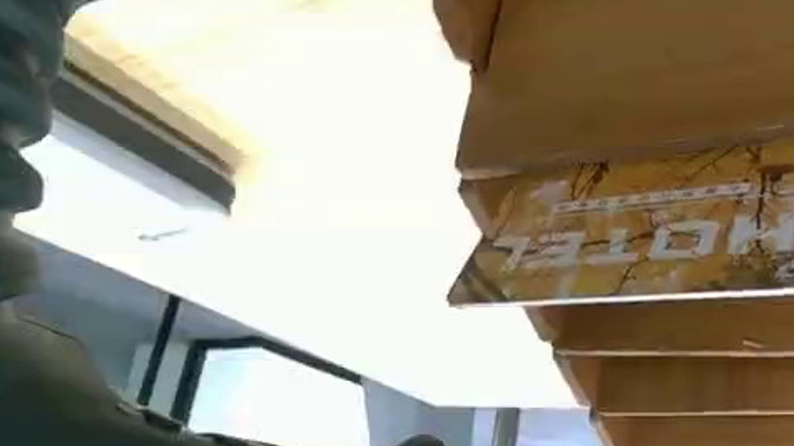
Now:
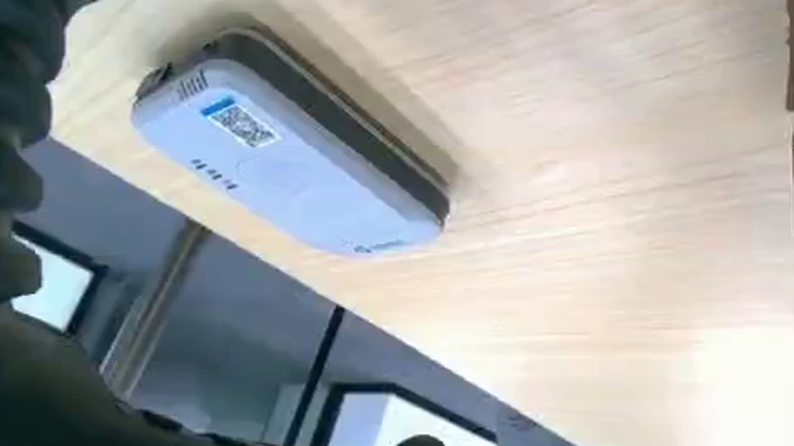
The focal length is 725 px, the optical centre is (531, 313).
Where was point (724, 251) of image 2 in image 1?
hidden
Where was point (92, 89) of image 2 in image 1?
out of view
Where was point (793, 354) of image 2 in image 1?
hidden
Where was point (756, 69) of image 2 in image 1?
hidden
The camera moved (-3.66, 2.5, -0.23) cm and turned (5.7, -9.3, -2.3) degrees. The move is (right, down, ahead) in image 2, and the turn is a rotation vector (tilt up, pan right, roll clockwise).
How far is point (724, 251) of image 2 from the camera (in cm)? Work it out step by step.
Match in image 1: hidden, so can't triangulate
Estimated depth ≈ 33.5 cm
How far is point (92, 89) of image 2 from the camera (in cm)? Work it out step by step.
Match in image 1: out of view, so can't triangulate
Estimated depth ≈ 32.4 cm
